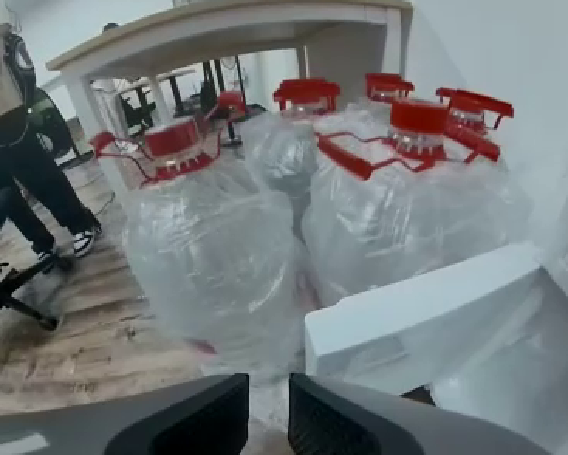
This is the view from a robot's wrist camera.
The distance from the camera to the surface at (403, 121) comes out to 0.231 m.
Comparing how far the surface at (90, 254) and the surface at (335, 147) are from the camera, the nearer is the surface at (335, 147).
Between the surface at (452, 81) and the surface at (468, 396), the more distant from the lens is the surface at (452, 81).
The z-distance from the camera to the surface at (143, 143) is 0.249 m.
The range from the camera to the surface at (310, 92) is 0.366 m.
